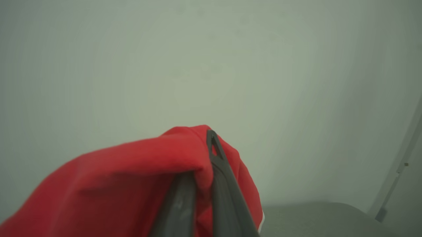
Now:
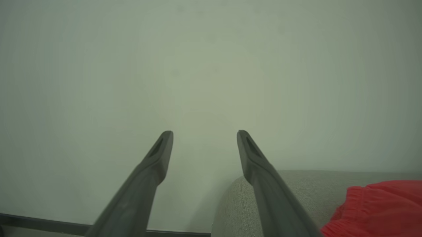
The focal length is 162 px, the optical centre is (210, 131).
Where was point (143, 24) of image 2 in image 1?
[43, 111]
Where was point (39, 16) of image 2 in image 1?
out of view
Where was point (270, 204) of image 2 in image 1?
on the gripper
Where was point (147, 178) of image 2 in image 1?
on the gripper
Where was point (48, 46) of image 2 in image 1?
out of view
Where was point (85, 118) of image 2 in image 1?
out of view
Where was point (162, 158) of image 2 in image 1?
on the gripper
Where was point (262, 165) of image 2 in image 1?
on the gripper
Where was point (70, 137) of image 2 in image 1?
out of view
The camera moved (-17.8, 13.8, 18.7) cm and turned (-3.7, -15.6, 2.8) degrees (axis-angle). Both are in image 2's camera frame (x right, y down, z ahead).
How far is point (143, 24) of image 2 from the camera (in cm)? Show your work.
Same point in image 1: (43, 111)
Lens distortion: too large to triangulate
Estimated depth ≈ 29.3 cm
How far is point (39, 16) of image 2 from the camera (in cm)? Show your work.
Same point in image 1: out of view, so can't triangulate
Estimated depth ≈ 28.7 cm
